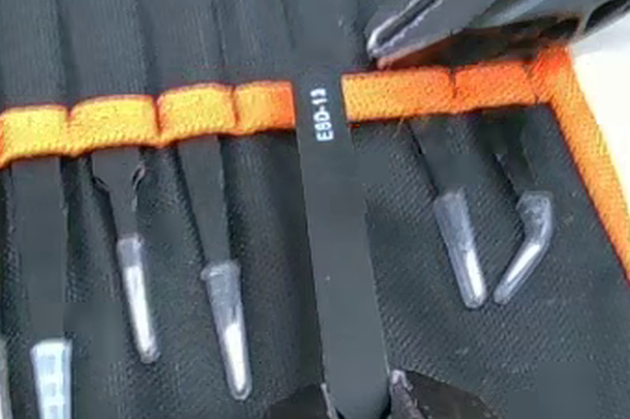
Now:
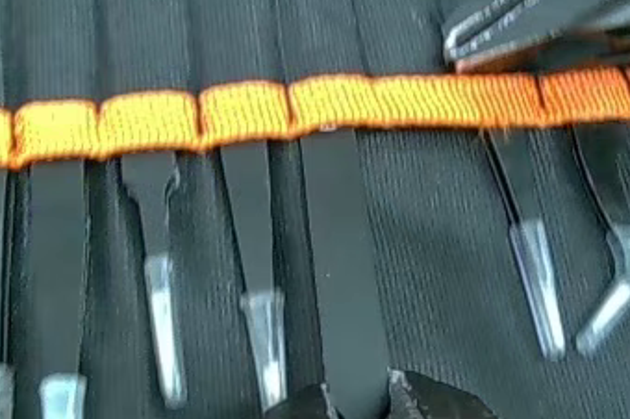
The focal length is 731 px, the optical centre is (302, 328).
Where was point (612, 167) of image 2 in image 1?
[517, 145]
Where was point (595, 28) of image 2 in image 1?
[492, 25]
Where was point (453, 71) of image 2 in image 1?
[376, 68]
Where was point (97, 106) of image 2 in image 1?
[68, 111]
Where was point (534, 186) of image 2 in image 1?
[452, 164]
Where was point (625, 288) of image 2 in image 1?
[534, 245]
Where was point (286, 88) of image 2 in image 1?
[233, 90]
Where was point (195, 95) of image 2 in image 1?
[153, 99]
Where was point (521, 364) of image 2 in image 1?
[447, 313]
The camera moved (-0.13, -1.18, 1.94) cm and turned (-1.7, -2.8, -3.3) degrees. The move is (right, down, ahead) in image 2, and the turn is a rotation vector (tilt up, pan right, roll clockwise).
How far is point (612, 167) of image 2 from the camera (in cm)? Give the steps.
In image 1: (517, 145)
Lens distortion: small
Without the rotation = (517, 145) rotated by (1.7, 2.8, 3.3) degrees = (569, 133)
Disparity in x = 569 − 612 = -43 px
Pixels from centre = 569 − 302 = 267 px
Depth = (focal length × move right − pixels from centre × move ahead) ÷ disparity = (731 × (-0.13) − 267 × 1.94) ÷ (-43) = (-95.03 − 517.98) ÷ (-43) = -613.01 ÷ (-43) = 14.3 cm
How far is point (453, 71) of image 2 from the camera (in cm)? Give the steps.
In image 1: (376, 68)
Lens distortion: small
Without the rotation = (376, 68) rotated by (1.7, 2.8, 3.3) degrees = (429, 47)
Disparity in x = 429 − 453 = -24 px
Pixels from centre = 429 − 302 = 127 px
Depth = (focal length × move right − pixels from centre × move ahead) ÷ disparity = (731 × (-0.13) − 127 × 1.94) ÷ (-24) = (-95.03 − 246.38) ÷ (-24) = -341.41 ÷ (-24) = 14.2 cm
